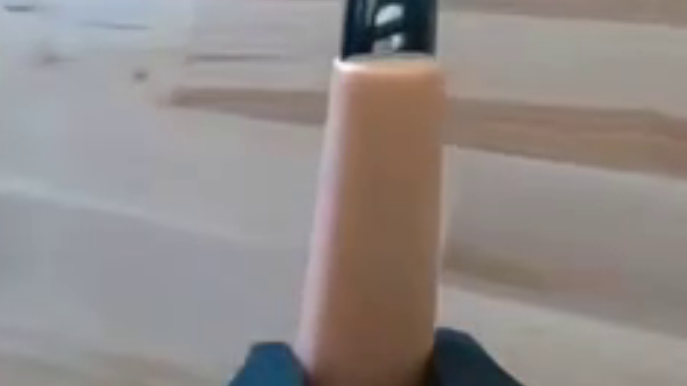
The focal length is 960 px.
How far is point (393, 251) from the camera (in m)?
0.101
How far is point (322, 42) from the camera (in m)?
0.331
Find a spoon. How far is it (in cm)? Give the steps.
Position in the image: (367, 328)
Edges: (316, 211), (440, 217)
Size in pixels = √((440 - 316)² + (217 - 211)²) = 124 px
True size ≈ 1.3 cm
Distance = focal length × true size / size in pixels = 960 × 1.3 / 124 = 10.1 cm
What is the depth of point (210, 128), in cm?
34.6
